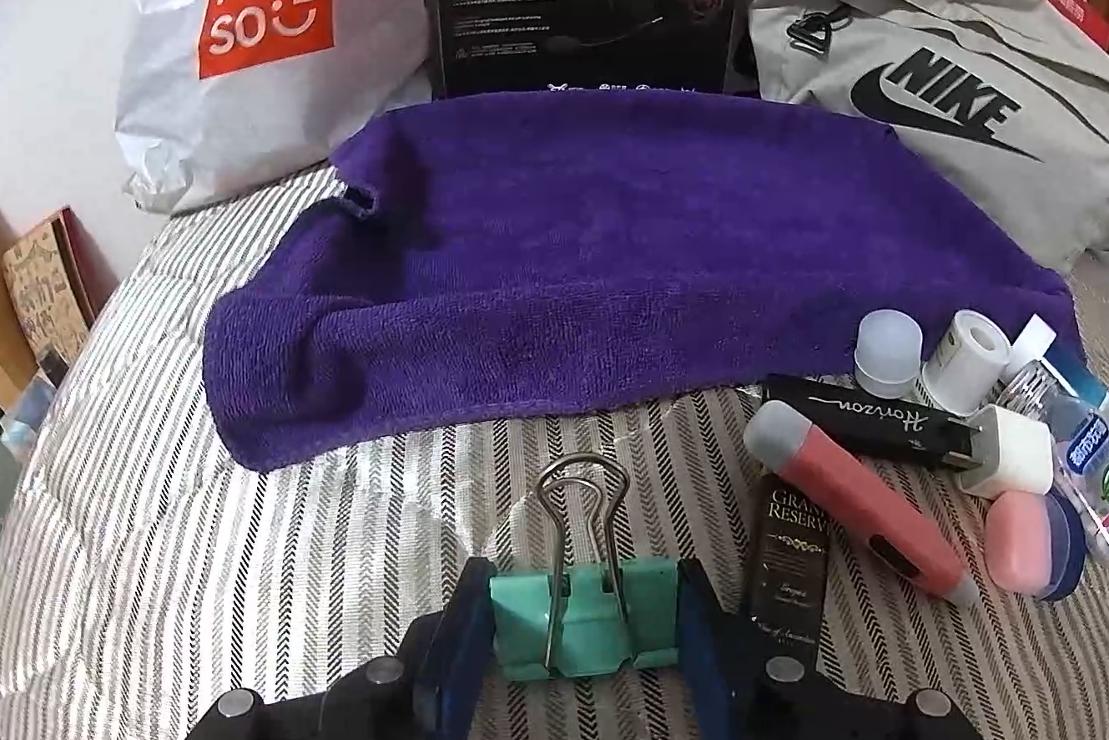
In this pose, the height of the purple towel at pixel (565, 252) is 4.5 cm.
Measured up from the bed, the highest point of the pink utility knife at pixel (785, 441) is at 2.5 cm.
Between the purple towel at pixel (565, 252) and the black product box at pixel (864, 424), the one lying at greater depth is the purple towel.
